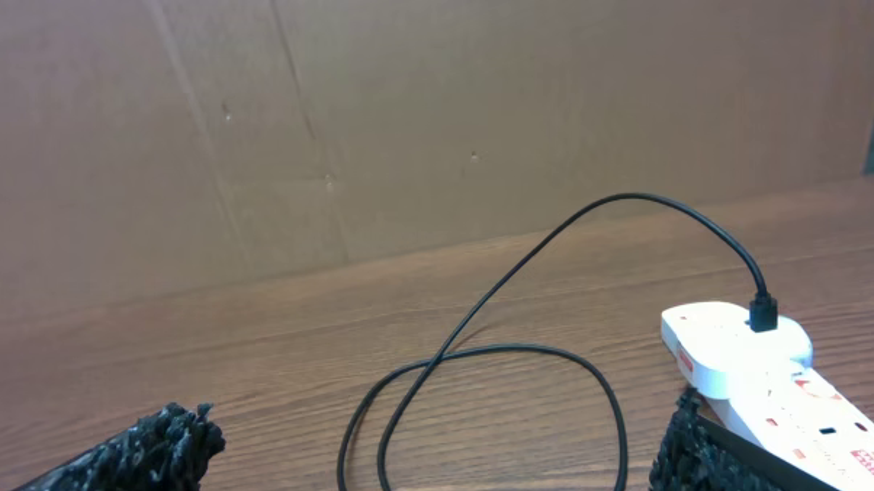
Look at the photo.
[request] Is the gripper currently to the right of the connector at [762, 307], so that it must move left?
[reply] No
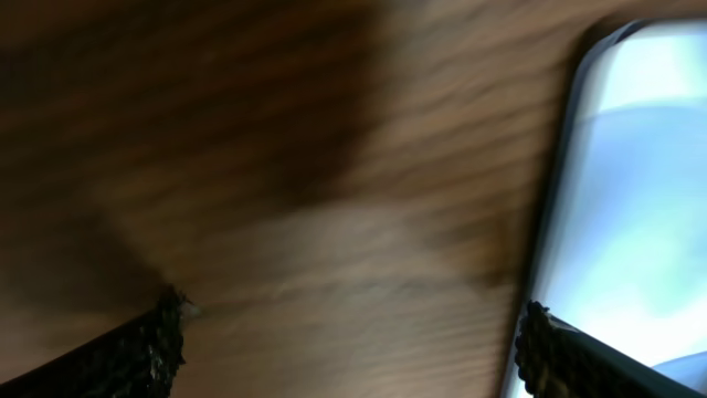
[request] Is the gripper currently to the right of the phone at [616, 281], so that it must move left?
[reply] No
